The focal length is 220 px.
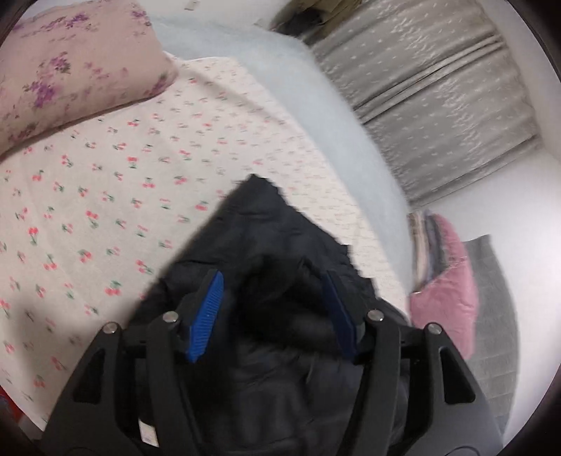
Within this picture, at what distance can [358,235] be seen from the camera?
0.546 m

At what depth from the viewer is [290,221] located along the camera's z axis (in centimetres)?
32.9

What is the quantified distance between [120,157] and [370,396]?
284 mm

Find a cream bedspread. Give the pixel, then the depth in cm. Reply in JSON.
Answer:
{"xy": [105, 196], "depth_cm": 17.6}

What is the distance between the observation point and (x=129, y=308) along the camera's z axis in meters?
0.161

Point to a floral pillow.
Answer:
[70, 66]

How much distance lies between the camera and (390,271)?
65.7cm

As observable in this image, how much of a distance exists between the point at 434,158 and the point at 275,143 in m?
2.357

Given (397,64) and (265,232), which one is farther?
(397,64)

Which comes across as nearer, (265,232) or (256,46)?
(265,232)

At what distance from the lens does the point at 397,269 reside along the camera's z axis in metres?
0.728

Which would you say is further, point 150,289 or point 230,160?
point 230,160

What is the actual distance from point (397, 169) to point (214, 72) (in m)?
2.345

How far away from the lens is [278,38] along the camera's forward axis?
82.5cm

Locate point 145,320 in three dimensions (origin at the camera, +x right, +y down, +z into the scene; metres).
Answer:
(-0.117, 0.091, 0.161)

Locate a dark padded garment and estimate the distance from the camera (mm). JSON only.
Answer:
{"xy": [277, 245], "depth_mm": 290}

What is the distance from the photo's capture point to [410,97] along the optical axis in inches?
62.43

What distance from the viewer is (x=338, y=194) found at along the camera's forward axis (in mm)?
542

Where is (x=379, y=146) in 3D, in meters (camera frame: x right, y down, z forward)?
(1.181, -0.835, 2.066)

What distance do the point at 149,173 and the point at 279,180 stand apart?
229 millimetres
